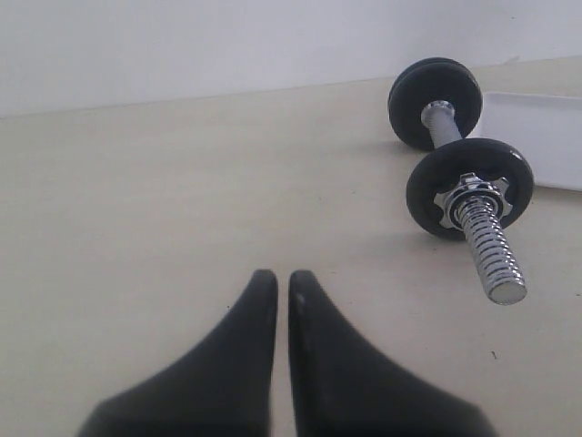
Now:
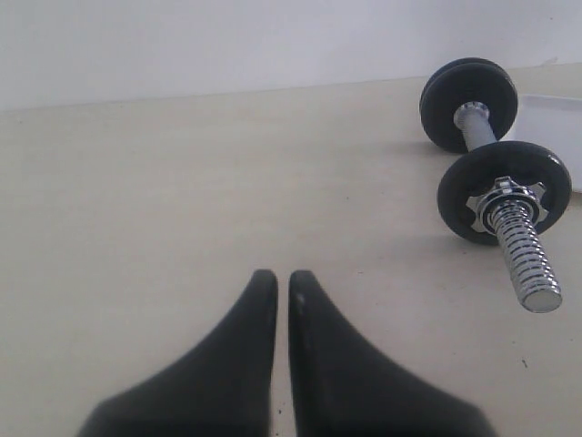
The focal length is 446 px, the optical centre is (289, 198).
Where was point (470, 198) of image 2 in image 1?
[437, 194]
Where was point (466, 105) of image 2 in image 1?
[432, 104]
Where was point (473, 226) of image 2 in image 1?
[441, 222]
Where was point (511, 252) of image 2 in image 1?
[477, 246]
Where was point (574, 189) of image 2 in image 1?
[536, 183]
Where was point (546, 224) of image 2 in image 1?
[510, 218]
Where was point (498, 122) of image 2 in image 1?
[464, 120]
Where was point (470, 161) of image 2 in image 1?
[437, 158]
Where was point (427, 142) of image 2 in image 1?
[396, 141]
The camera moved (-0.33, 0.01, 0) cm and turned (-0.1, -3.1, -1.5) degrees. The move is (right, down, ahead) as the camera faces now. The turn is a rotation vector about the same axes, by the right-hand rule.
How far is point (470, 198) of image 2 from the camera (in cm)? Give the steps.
Same point in image 1: (437, 194)
Lens distortion: small
Corrected for the turn = (437, 194) rotated by (0.1, 3.1, 1.5) degrees = (464, 197)
Disparity in x = 464 - 470 = -6 px, too small to triangulate
Estimated depth ≈ 31.8 cm
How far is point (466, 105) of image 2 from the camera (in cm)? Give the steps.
Same point in image 1: (432, 104)
Lens distortion: small
Corrected for the turn = (432, 104) rotated by (0.1, 3.1, 1.5) degrees = (462, 106)
Disparity in x = 462 - 466 = -4 px, too small to triangulate
Estimated depth ≈ 42.5 cm
